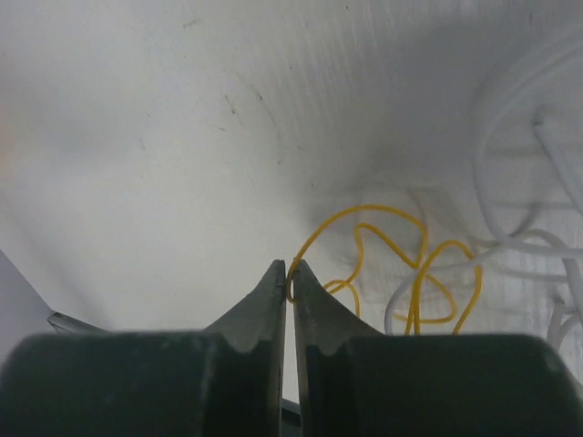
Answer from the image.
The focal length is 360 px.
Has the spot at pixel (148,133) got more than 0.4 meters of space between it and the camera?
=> No.
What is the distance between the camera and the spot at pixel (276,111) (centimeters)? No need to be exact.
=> 14 centimeters.
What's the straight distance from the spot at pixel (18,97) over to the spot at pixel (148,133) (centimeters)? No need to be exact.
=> 14 centimeters.
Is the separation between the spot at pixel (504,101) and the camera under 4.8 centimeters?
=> No.
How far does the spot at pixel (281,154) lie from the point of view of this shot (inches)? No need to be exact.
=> 6 inches.
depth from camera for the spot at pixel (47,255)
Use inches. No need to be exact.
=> 17 inches.
